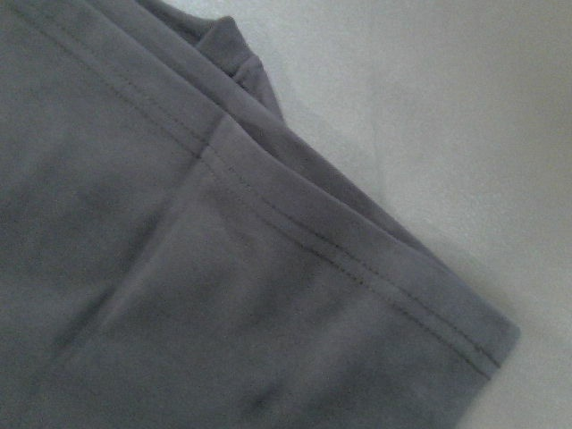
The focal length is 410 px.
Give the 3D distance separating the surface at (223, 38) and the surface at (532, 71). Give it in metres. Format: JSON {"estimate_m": 0.118}
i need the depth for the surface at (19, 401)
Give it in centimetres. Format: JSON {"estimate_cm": 15.8}
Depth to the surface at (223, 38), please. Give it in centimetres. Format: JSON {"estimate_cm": 16.0}
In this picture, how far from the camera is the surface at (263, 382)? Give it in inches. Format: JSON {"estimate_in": 5.9}
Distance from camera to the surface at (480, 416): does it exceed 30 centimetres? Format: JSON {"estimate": false}
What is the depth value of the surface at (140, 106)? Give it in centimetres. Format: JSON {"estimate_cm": 16.0}
